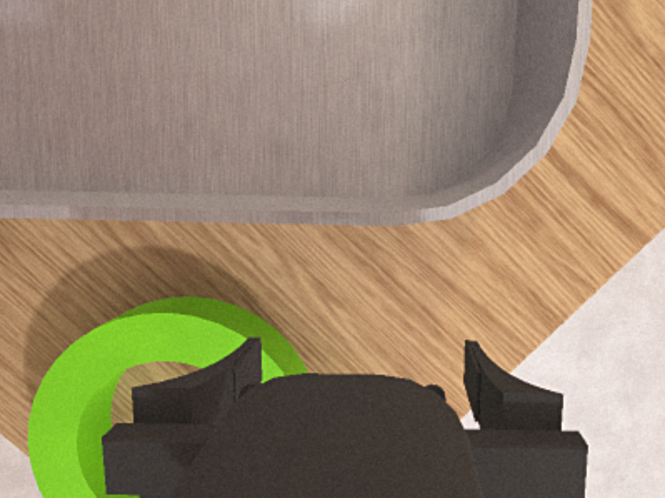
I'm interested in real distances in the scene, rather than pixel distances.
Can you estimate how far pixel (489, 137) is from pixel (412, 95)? 1.4 in
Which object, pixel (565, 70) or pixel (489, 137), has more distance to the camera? pixel (489, 137)
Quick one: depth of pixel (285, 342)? 8.6 in
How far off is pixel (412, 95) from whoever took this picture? 7.6 in
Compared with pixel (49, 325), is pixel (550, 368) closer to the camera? no
